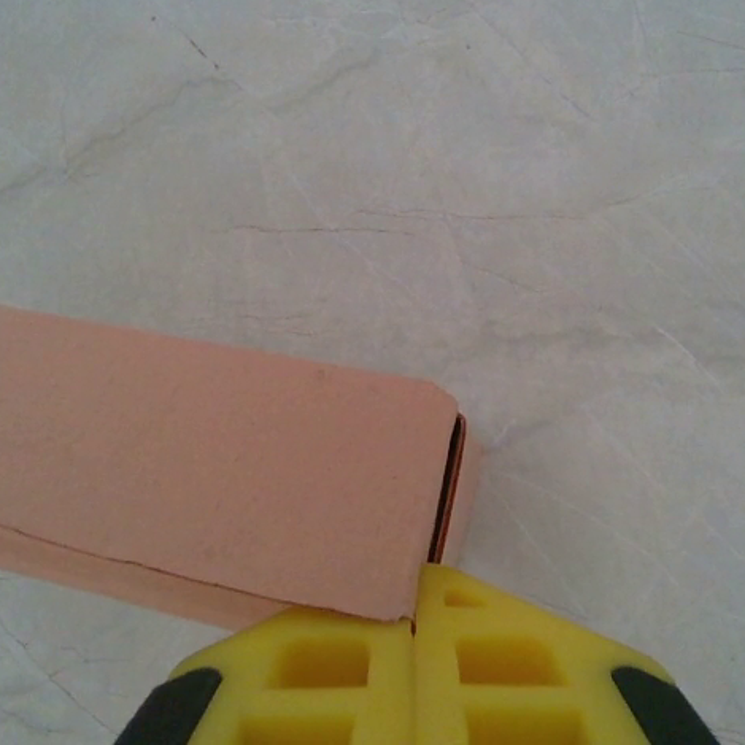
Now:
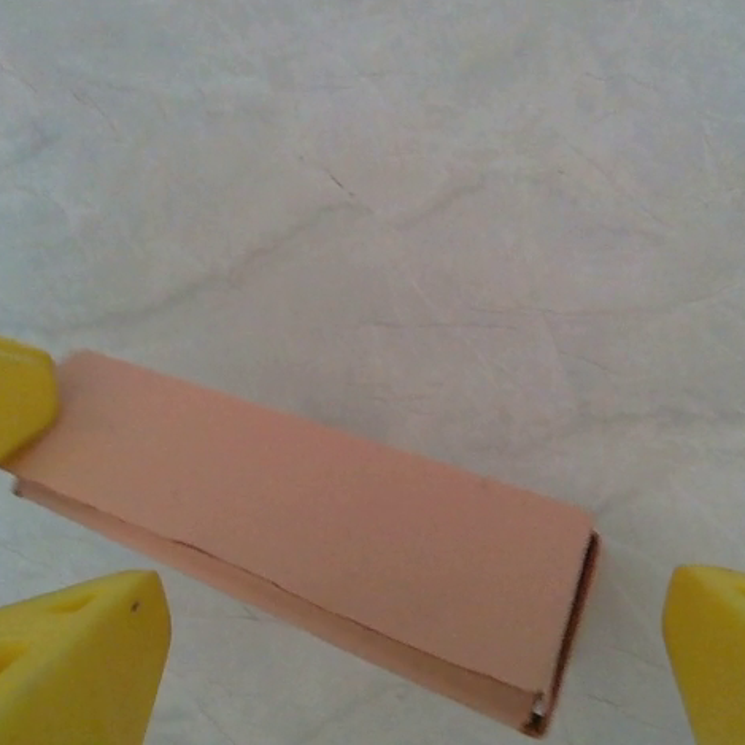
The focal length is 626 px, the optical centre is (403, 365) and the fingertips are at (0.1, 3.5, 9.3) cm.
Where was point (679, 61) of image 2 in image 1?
out of view
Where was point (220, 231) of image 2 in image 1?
[52, 109]
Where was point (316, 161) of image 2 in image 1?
[173, 22]
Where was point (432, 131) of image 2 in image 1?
out of view
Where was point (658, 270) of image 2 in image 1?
[576, 168]
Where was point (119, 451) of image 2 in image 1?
out of view
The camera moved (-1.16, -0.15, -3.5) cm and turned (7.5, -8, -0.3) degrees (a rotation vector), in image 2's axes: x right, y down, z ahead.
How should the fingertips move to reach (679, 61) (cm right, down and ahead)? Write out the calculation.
Match in image 1: out of view, so can't triangulate
Estimated depth ≈ 25.5 cm
Right of the camera ≈ 11.3 cm
Down from the camera ≈ -12.6 cm
From the fingertips = (right, down, depth) - fingertips = (11.3, -12.6, 25.5) - (0.1, 3.5, 9.3) = (11.2, -16.1, 16.2) cm
Is that point where the fingertips would close? no
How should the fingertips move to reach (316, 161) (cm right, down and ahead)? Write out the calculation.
Match in image 1: (173, 22)
Lens distortion: small, but the shift is too small to rely on once the turn is undone
Estimated depth ≈ 29.8 cm
Right of the camera = (x - centre x) × depth / focal length = (316 - 403) × 29.8 / 626 = -4.1 cm
Down from the camera = (y - centre y) × depth / focal length = (161 - 365) × 29.8 / 626 = -9.7 cm
From the fingertips = (right, down, depth) - fingertips = (-4.1, -9.7, 29.8) - (0.1, 3.5, 9.3) = (-4.2, -13.2, 20.5) cm
Is that point where the fingertips would close? no
